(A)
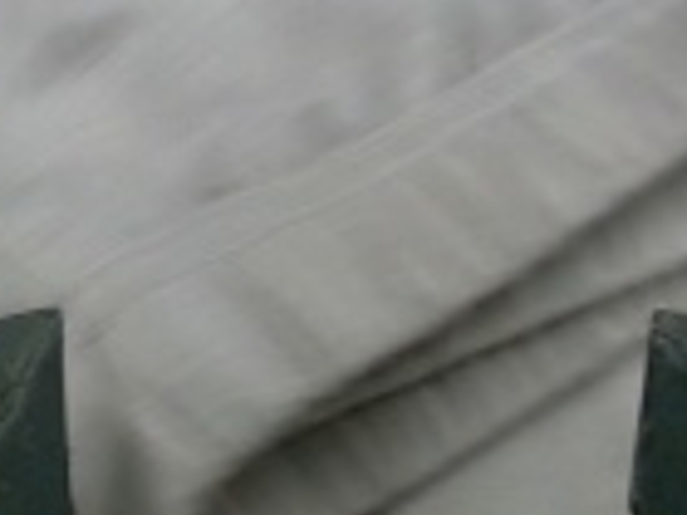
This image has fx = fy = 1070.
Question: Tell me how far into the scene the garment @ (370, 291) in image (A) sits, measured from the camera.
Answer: I'd estimate 12.7 cm.

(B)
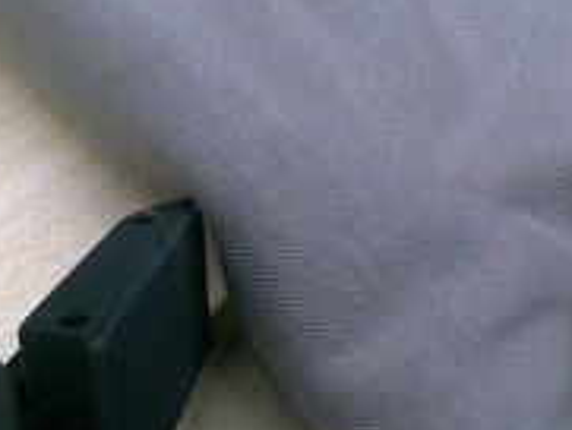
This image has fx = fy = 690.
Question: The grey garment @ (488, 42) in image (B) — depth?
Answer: Looks like 11.4 cm.

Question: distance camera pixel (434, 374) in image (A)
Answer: About 13.9 cm from the camera.

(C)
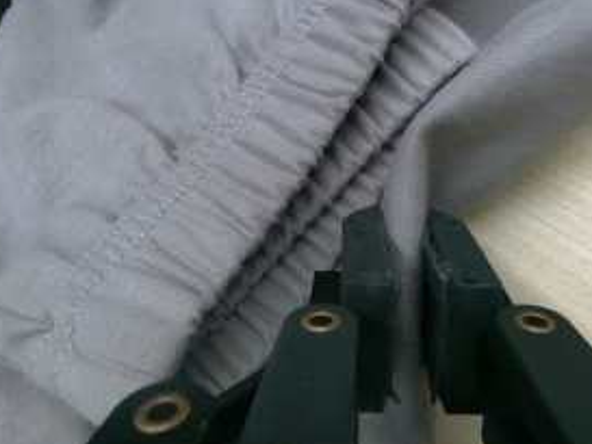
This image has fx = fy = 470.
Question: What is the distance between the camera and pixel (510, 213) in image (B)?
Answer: I'd estimate 9.7 cm.

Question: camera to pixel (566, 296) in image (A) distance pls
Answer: I'd say 14.1 cm.

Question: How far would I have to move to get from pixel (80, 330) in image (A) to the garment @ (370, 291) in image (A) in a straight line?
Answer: roughly 3.4 cm

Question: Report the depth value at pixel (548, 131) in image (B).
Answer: 10.2 cm.

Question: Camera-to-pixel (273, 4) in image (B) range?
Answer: About 10.1 cm.

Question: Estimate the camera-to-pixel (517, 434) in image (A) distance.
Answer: Somewhere near 14.1 cm.

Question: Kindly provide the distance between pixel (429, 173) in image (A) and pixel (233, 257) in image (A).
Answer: They're about 2.9 cm apart.

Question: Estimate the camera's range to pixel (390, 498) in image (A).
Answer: I'd say 13.4 cm.

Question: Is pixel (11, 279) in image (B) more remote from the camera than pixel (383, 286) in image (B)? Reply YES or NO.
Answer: YES

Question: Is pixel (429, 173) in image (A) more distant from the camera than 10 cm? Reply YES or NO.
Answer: YES

